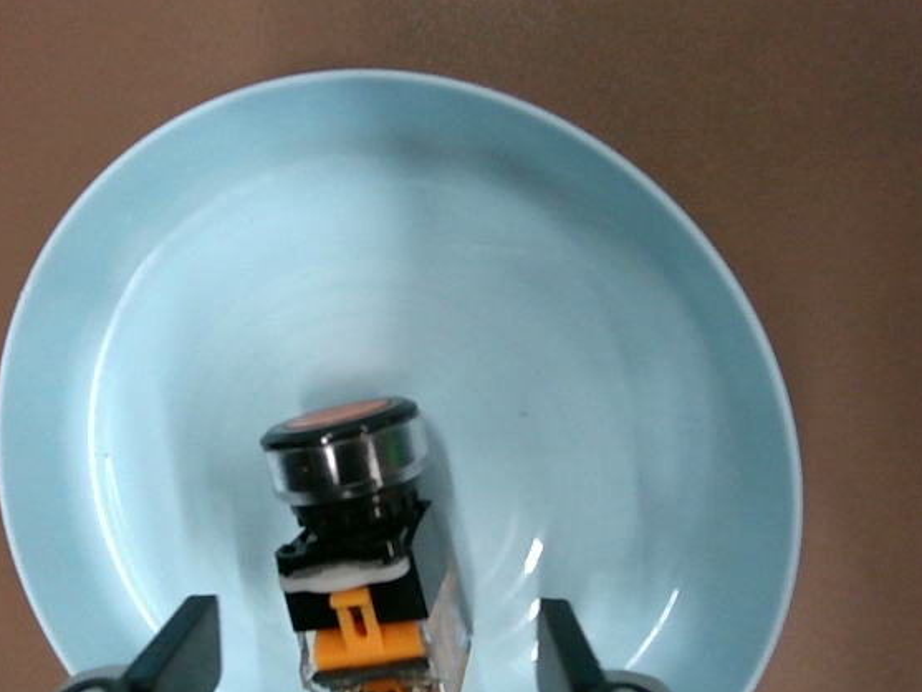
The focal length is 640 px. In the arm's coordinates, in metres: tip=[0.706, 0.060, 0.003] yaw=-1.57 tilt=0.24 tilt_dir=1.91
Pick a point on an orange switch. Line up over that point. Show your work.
Orange switch: pixel (360, 567)
Spot straight below the gripper: (377, 641)
Error right in the image ≈ 0.008 m (measured in the arm's xy plane; from this camera angle, the point appears left of the landing spot)
Error up in the image ≈ 0.036 m
Image right, in the arm's axes = (cos(yaw), sin(yaw)) = (cos(-1.57), sin(-1.57)) = (0.001, -1.000)
Image up, in the arm's axes = (-sin(yaw), cos(yaw)) = (1.000, 0.001)
Move = error right × image right + error up × image up = 0.008 × (0.001, -1.000) + 0.036 × (1.000, 0.001) = (0.036, -0.008) m
Target = tip + move = (0.706, 0.060) + (0.036, -0.008) = (0.742, 0.052) m
Length of the move = √(0.036² + (-0.008)²) = 0.037 m
Lined up already (within 0.02 m)? 0.037 ≥ 0.02, so no
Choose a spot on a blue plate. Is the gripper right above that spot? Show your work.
Blue plate: pixel (628, 326)
Spot straight below the gripper: (377, 641)
Error right in the image ≈ 0.059 m
Error up in the image ≈ 0.080 m
Image right, in the arm's axes = (cos(yaw), sin(yaw)) = (cos(-1.57), sin(-1.57)) = (0.001, -1.000)
Image up, in the arm's axes = (-sin(yaw), cos(yaw)) = (1.000, 0.001)
Move = error right × image right + error up × image up = 0.059 × (0.001, -1.000) + 0.080 × (1.000, 0.001) = (0.080, -0.059) m
Target = tip + move = (0.706, 0.060) + (0.080, -0.059) = (0.786, 0.001) m
Length of the move = √(0.080² + (-0.059)²) = 0.099 m
Lined up (within 0.02 m)? 0.099 ≥ 0.02, so no
